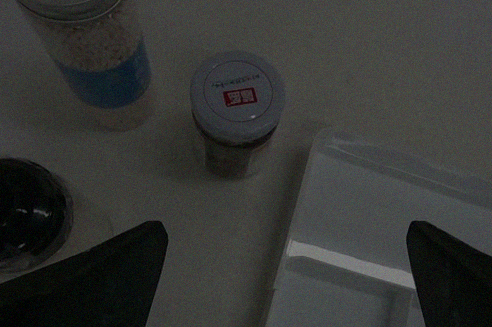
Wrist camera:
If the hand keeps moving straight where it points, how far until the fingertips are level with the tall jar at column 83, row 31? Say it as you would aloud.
twelve centimetres

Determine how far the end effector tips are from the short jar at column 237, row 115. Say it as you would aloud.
thirteen centimetres

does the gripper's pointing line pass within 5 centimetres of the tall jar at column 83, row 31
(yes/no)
no

